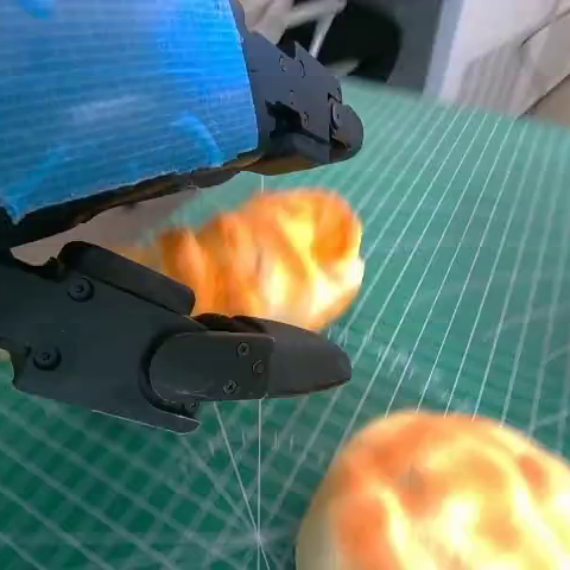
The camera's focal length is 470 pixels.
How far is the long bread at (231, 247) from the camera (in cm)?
18.4
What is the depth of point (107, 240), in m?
0.231
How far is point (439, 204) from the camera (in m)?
0.257
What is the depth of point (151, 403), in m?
0.089
